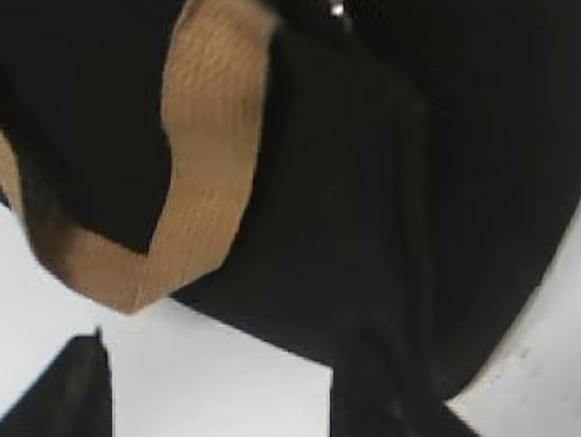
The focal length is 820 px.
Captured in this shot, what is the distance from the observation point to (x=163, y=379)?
35.1 centimetres

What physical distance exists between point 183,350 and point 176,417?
0.093 ft

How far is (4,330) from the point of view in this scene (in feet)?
1.245

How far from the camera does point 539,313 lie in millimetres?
315

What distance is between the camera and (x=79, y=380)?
0.323 feet

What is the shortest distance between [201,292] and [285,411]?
5.9 centimetres

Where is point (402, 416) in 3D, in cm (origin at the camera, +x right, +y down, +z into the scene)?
(1.3, 2.2, 9.4)

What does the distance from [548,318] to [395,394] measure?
0.231m

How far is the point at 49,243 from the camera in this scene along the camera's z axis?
0.325 m

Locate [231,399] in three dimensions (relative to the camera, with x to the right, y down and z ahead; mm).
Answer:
(-24, 75, 340)

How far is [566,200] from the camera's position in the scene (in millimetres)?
311

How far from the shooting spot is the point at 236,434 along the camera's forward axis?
1.101 ft

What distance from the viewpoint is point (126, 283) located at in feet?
1.053

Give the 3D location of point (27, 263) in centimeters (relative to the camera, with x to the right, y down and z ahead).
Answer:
(-12.6, 2.2, 38.5)

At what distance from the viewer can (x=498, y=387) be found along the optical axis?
313 millimetres
